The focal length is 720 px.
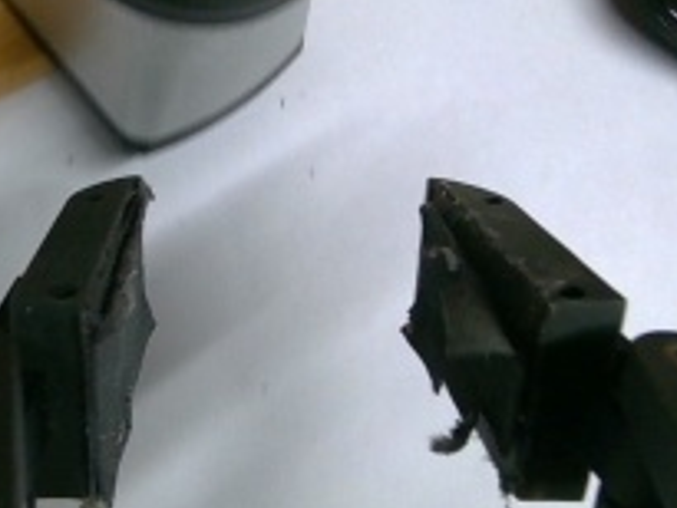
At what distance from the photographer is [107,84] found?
132 mm

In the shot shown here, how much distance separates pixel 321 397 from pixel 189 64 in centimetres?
7.6

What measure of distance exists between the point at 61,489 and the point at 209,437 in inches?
2.79

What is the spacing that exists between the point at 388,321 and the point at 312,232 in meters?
0.026

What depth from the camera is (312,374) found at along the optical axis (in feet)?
0.520

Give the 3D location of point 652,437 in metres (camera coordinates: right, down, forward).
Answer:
(0.028, 0.016, 0.071)

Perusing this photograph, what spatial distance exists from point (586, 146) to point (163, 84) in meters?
0.121

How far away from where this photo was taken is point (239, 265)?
15.8 centimetres

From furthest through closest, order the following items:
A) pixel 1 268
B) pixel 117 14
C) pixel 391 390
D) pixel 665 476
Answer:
pixel 391 390
pixel 1 268
pixel 117 14
pixel 665 476

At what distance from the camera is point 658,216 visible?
203mm

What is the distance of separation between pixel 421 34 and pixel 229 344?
9.8cm

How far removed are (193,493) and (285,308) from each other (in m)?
0.043

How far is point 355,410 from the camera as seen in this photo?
0.160m

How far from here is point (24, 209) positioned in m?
0.144

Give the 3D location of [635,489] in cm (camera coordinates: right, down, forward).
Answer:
(2.8, 2.3, 7.7)

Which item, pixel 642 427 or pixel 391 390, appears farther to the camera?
pixel 391 390

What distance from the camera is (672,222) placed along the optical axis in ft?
0.671

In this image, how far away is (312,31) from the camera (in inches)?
7.09

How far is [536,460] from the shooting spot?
0.278ft

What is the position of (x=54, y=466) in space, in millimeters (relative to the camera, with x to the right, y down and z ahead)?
(-31, 24, 77)

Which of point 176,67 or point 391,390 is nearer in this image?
point 176,67

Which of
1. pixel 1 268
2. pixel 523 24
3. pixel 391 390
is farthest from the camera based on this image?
pixel 523 24

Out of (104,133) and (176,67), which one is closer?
(176,67)
